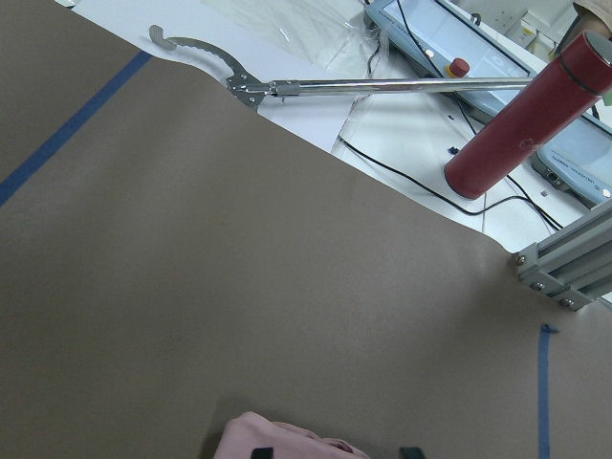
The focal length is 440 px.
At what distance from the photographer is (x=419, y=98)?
0.671 meters

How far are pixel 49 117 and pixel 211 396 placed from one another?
215mm

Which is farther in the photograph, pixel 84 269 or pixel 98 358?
pixel 84 269

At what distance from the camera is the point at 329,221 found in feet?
1.142

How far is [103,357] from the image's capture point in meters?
0.239

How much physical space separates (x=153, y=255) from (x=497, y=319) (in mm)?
271

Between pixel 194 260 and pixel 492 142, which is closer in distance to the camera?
pixel 194 260

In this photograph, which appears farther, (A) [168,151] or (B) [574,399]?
(B) [574,399]

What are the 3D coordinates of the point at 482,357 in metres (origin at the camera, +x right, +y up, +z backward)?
(0.133, -0.095, -0.338)

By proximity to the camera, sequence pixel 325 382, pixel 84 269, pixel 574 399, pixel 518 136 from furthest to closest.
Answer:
1. pixel 518 136
2. pixel 574 399
3. pixel 325 382
4. pixel 84 269

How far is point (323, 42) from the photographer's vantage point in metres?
0.644

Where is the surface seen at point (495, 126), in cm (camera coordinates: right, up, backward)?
(22.5, 12.5, -52.8)

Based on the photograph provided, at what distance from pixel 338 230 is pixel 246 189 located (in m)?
0.078

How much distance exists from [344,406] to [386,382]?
0.037 m

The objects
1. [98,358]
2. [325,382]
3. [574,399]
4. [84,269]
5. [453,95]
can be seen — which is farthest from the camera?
[453,95]

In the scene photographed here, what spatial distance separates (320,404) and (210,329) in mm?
81

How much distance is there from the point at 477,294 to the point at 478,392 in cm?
8.3

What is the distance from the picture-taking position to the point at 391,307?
329mm

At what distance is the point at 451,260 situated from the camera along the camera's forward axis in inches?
14.87

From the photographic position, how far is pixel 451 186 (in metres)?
0.597

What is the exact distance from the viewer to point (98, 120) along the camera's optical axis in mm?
314

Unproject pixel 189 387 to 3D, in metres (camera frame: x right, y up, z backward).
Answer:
(-0.065, -0.087, -0.248)

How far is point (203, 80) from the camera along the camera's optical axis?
0.372 meters
